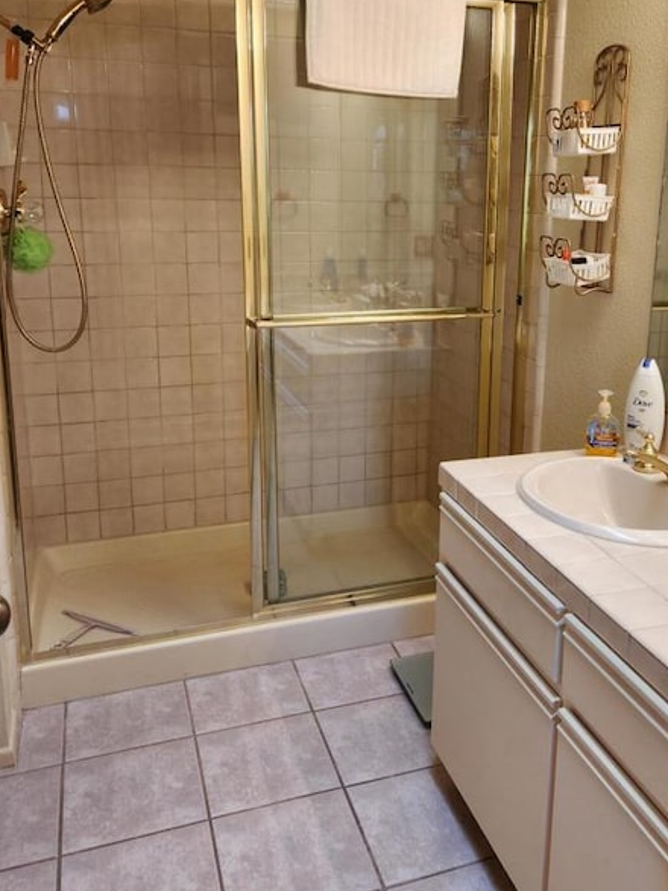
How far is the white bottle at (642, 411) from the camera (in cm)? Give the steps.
Opposite edges: (642, 360), (642, 445)
Physical size ≈ 20.3 cm
Size in the image = 445 - 360 = 85 px
Focal length ≈ 810 px
Depth = focal length × physical size / size in the image = 810 × 20.3 / 85 = 193.4 cm
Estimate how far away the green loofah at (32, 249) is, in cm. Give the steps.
Opposite edges: (32, 226), (32, 273)
Physical size ≈ 15.8 cm
Size in the image = 273 - 226 = 47 px
Depth = focal length × physical size / size in the image = 810 × 15.8 / 47 = 272.3 cm
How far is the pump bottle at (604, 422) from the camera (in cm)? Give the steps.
Opposite edges: (604, 389), (602, 456)
Physical size ≈ 16.2 cm
Size in the image = √((604 - 602)² + (456 - 389)²) = 67 px
Depth = focal length × physical size / size in the image = 810 × 16.2 / 67 = 195.9 cm
